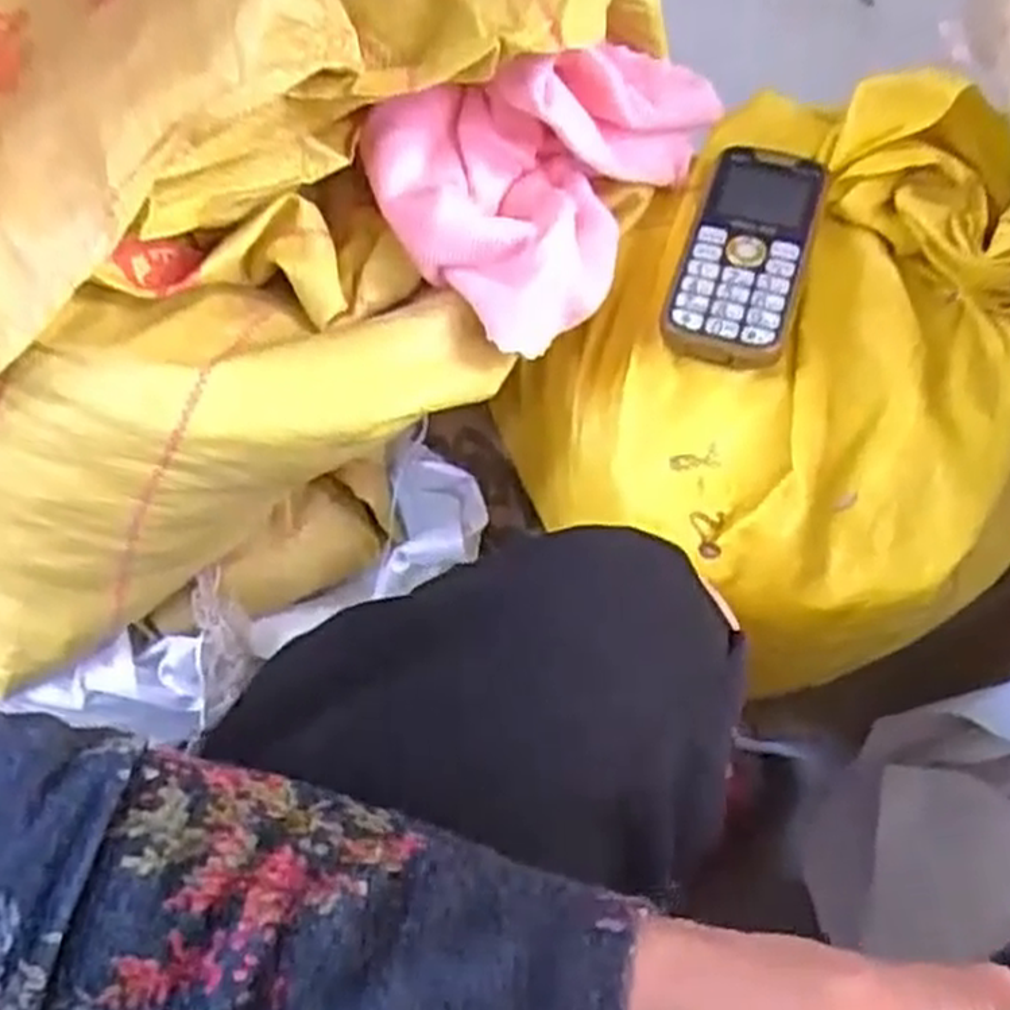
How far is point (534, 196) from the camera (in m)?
0.458
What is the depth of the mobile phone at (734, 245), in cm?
50.6
